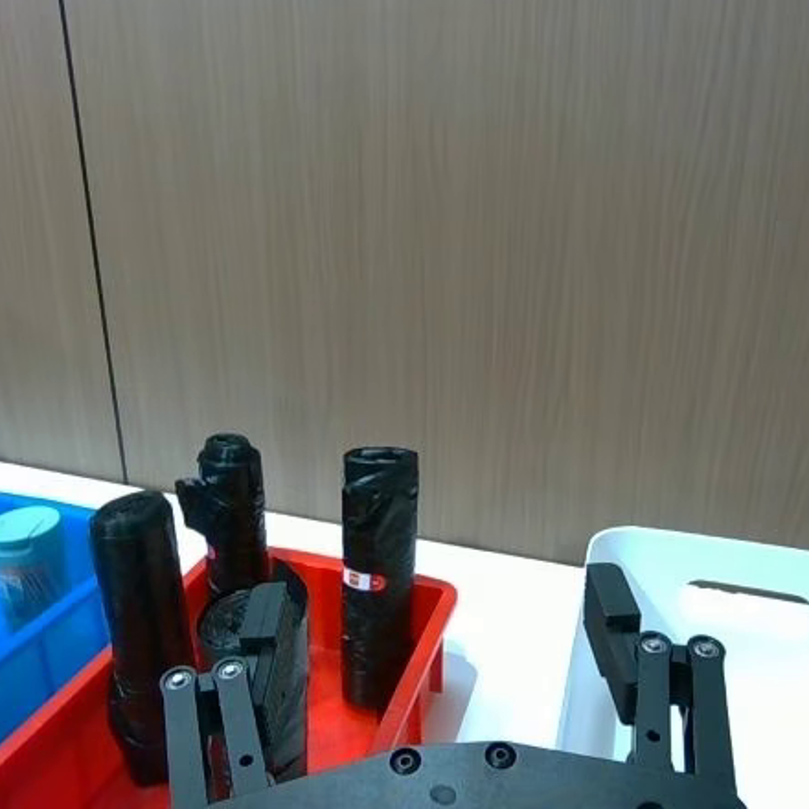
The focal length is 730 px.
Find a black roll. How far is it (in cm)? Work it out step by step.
Pixel: (381, 478)
Endpoints: (371, 706), (382, 447)
Size in pixels = √((382 − 371)² + (706 − 447)²) = 259 px
Real size ≈ 16.2 cm
Depth = focal length × real size / size in pixels = 730 × 16.2 / 259 = 45.7 cm
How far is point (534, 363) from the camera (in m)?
0.58
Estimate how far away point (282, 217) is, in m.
0.61
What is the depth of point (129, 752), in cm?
39.2
